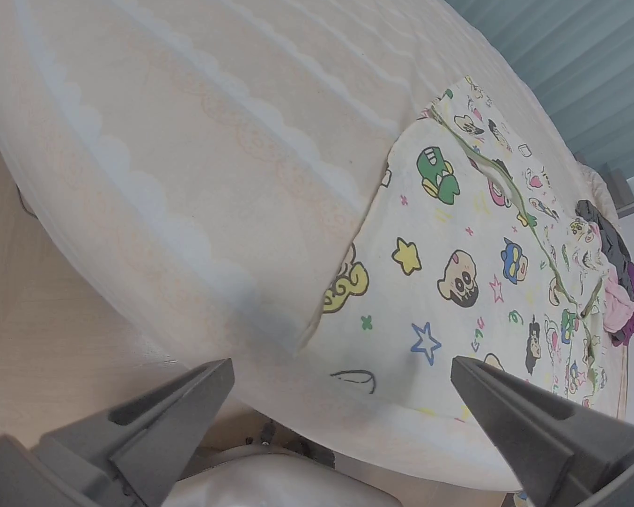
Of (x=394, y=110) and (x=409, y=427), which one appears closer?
(x=409, y=427)

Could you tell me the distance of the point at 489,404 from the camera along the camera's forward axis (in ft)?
0.189

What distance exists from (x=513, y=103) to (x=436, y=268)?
0.641 metres

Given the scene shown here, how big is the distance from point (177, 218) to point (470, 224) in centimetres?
20.2

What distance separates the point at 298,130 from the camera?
13.3 centimetres

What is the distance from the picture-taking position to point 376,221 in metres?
0.130

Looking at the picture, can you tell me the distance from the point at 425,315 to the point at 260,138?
0.135 m

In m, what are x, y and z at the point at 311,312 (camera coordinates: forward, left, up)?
(0.110, 0.003, -0.027)

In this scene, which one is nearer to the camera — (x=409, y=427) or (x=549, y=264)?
(x=409, y=427)

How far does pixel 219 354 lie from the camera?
4.17 inches

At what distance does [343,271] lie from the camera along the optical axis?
11.9cm

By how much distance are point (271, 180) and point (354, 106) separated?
0.099 metres

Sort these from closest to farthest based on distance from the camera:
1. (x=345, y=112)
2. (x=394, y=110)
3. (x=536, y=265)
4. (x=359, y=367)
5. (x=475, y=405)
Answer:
(x=475, y=405) → (x=359, y=367) → (x=345, y=112) → (x=394, y=110) → (x=536, y=265)

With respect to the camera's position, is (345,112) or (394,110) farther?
(394,110)

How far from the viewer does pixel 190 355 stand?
111 mm

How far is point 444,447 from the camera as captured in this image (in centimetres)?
12.4

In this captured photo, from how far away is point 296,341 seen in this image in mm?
106

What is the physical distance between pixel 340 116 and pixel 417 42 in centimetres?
28.3

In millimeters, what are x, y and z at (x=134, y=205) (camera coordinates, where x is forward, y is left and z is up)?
(97, 85, 21)

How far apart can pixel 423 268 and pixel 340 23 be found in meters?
0.273

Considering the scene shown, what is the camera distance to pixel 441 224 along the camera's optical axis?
155 mm

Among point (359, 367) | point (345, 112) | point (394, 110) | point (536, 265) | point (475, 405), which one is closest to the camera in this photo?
point (475, 405)

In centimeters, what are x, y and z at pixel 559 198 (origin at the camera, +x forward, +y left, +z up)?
(36.5, -52.4, 11.6)
